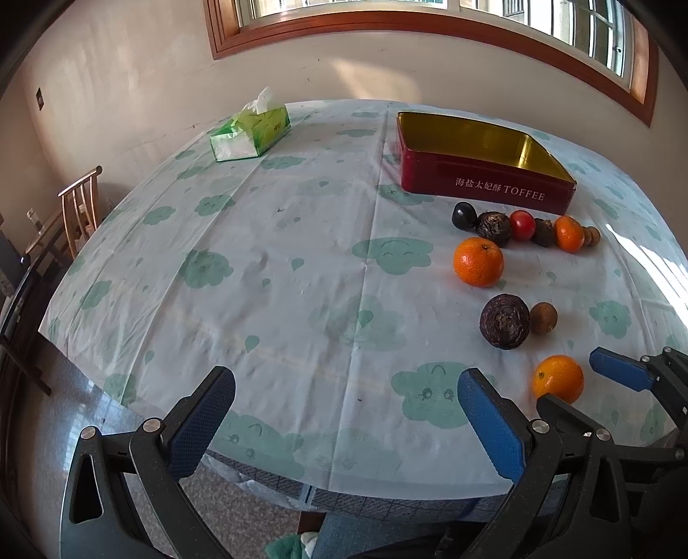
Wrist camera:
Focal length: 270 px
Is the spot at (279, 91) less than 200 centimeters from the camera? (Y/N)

Y

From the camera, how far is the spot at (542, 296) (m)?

Approximately 0.184 meters

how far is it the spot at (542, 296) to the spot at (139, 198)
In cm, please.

Approximately 61.2 centimeters

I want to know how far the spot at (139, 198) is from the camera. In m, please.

Approximately 0.362 meters

